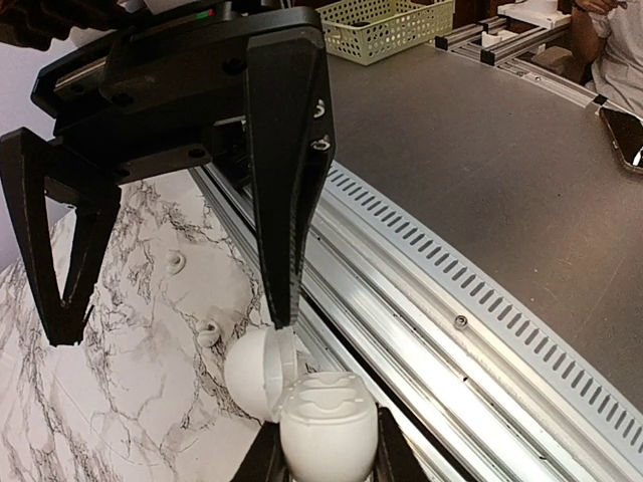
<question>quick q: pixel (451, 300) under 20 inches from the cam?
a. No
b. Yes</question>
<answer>b</answer>
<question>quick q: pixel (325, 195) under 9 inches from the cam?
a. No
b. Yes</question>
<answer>a</answer>
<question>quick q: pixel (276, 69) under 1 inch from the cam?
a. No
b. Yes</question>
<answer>a</answer>
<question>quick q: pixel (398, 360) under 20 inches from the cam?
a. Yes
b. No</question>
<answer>a</answer>
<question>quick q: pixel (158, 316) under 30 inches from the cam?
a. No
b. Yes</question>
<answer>b</answer>
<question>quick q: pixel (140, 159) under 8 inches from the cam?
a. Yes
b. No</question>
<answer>a</answer>
